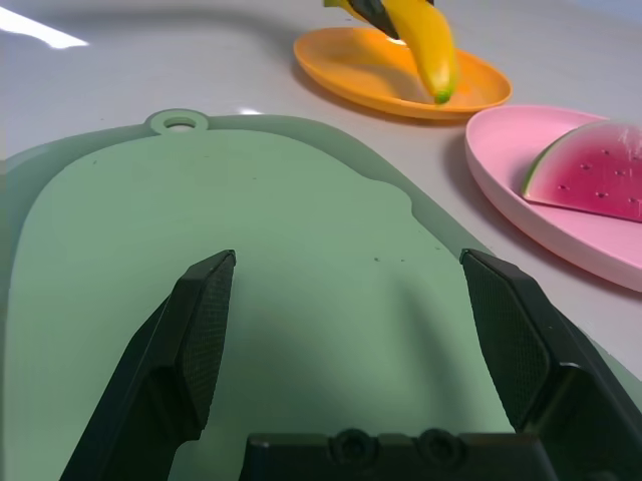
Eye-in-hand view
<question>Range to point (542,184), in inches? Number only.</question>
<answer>9.1</answer>
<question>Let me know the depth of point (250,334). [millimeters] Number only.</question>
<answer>153</answer>
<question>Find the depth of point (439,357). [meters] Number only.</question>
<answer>0.154</answer>
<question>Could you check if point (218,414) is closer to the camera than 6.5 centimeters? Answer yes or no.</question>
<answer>No</answer>
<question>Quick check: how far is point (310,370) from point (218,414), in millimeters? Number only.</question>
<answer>35</answer>
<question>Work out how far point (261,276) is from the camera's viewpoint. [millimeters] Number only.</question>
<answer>173</answer>
